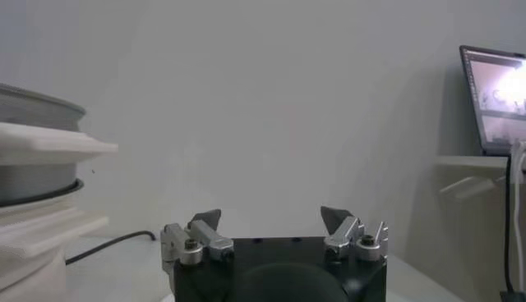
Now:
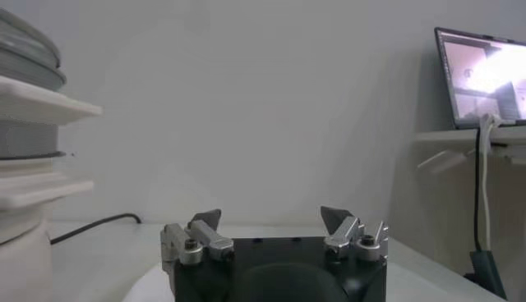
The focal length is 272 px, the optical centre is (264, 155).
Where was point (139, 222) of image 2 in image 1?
[153, 240]
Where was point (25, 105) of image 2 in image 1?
[43, 155]
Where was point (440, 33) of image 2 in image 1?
[465, 51]
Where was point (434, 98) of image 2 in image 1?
[459, 119]
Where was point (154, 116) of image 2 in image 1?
[172, 136]
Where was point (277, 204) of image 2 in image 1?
[292, 226]
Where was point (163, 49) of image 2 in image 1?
[182, 71]
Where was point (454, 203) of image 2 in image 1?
[481, 229]
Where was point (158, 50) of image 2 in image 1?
[177, 72]
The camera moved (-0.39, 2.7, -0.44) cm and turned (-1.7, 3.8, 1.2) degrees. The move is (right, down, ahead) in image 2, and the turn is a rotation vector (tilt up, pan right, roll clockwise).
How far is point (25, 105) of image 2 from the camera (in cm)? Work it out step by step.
In image 1: (43, 155)
Lens distortion: small
Corrected for the turn = (43, 155) rotated by (1.7, -3.8, -1.2) degrees = (11, 152)
Disparity in y = 152 - 105 = 47 px
Pixels from centre = 152 - 155 = -3 px
Depth = (focal length * move down - pixels from centre * move ahead) / disparity = (272 * 2.7 - (-3) * (-0.44)) / 47 = (734.4 - 1.32) / 47 = 733.08 / 47 = 15.6 cm
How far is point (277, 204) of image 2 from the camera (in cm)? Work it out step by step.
In image 1: (292, 226)
Lens distortion: small
Corrected for the turn = (292, 226) rotated by (1.7, -3.8, -1.2) degrees = (275, 217)
Disparity in y = 217 - 204 = 13 px
Pixels from centre = 217 - 155 = 62 px
Depth = (focal length * move down - pixels from centre * move ahead) / disparity = (272 * 2.7 - 62 * (-0.44)) / 13 = (734.4 - (-27.28)) / 13 = 761.68 / 13 = 58.6 cm
